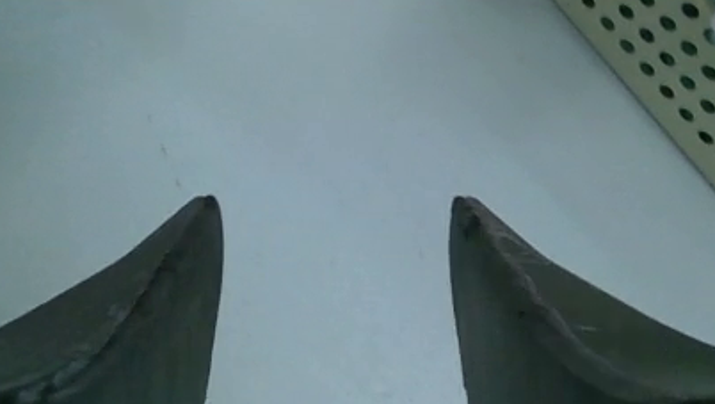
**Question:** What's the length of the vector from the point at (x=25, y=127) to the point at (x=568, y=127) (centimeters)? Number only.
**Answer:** 25

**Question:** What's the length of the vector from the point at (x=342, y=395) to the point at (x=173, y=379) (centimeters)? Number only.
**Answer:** 22

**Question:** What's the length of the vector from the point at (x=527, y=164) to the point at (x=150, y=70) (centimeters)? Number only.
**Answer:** 18

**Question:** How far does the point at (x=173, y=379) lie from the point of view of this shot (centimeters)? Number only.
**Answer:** 11

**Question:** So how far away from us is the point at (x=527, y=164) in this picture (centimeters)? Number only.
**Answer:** 37

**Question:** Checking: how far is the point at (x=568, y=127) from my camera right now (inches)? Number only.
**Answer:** 15

